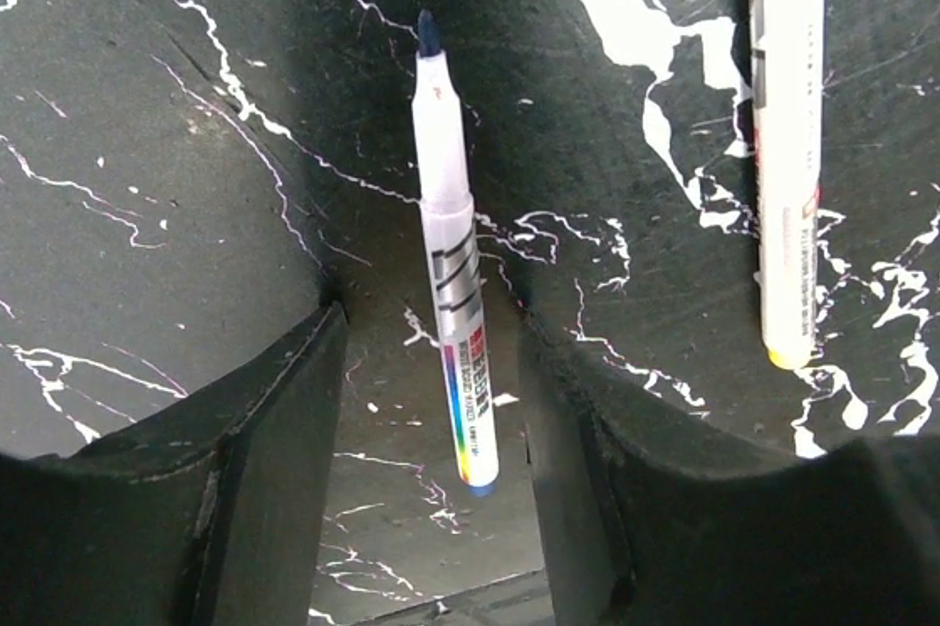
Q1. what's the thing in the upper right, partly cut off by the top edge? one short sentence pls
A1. It's a white marker with a yellow end.

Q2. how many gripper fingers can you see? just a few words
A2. Two gripper fingers.

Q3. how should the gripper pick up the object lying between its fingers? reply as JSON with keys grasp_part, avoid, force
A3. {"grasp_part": "middle of the barrel", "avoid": "the exposed dark tip", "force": "light to moderate"}

